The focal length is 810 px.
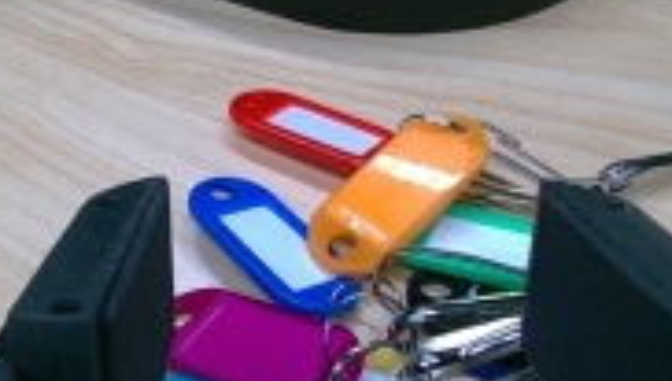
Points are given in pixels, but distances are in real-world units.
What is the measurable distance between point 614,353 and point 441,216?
9.4 cm

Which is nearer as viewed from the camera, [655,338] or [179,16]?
[655,338]

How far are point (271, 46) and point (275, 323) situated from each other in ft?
0.343

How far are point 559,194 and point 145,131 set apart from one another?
134mm

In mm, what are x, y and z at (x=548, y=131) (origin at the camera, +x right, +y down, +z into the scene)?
(52, -15, 203)

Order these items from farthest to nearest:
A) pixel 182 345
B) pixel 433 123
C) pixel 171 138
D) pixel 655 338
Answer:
1. pixel 171 138
2. pixel 433 123
3. pixel 182 345
4. pixel 655 338

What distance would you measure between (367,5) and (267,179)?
6.5 centimetres

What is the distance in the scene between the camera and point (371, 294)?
0.537 ft

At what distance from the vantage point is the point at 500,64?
0.729 ft

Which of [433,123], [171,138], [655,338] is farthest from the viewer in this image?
[171,138]

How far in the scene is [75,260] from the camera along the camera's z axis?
8.0 cm

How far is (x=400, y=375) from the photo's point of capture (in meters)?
0.144

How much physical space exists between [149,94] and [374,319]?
96 millimetres

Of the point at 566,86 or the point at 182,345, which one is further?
the point at 566,86

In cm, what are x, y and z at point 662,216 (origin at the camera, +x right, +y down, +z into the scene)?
(7.2, 0.6, 18.2)

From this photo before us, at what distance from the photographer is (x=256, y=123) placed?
19.8 centimetres

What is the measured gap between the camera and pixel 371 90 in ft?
0.706

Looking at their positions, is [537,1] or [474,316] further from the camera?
[537,1]

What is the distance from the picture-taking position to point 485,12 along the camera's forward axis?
0.230 m

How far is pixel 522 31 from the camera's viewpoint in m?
0.232

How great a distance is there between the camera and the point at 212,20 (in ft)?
0.787

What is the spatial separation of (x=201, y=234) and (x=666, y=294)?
0.396 ft

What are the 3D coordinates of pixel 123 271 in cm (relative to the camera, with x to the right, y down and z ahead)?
(-2.1, 0.8, 7.9)
